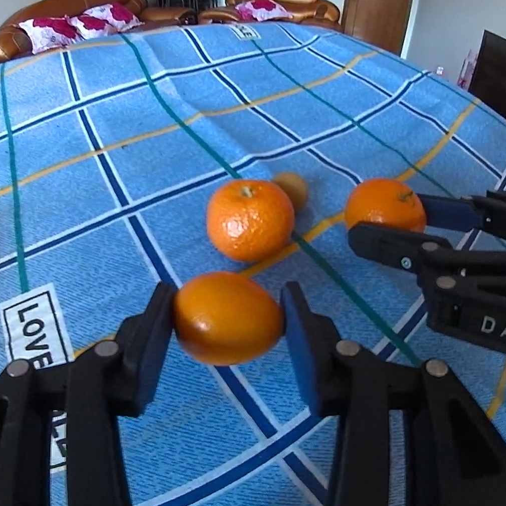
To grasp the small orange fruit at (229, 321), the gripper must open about 3.8 cm.
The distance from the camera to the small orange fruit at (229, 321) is 9.5 cm.
